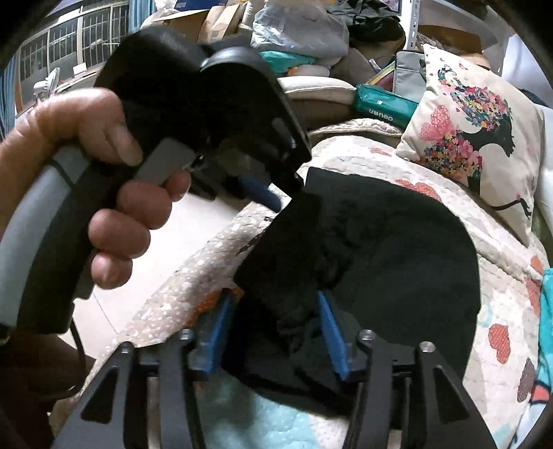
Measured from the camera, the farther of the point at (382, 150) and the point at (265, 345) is the point at (382, 150).
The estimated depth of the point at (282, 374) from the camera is one hundred fourteen millimetres.
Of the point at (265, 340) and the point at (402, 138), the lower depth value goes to the point at (265, 340).
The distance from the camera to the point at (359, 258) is one hundred thirty-nine millimetres.
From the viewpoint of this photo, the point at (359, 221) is one hundred forty-three millimetres away.
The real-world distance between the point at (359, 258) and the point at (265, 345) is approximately eighty-seven millimetres.
